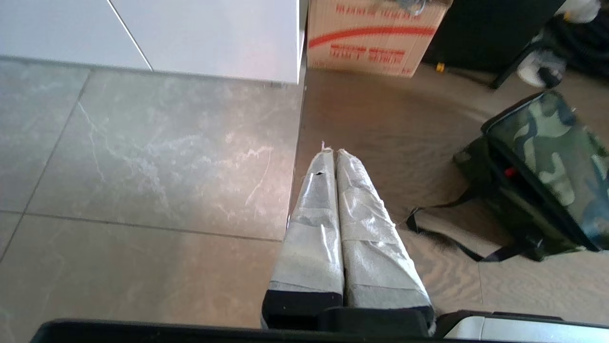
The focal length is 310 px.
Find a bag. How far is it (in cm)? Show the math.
Pixel: (534, 168)
Edge pixels: (519, 102), (521, 253)
Apparent size = √((521 − 519)² + (253 − 102)²) = 151 px
Real size ≈ 31.6 cm
Depth = focal length × real size / apparent size = 310 × 31.6 / 151 = 64.9 cm
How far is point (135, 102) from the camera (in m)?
0.82
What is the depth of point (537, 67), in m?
0.88
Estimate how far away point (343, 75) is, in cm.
87.2
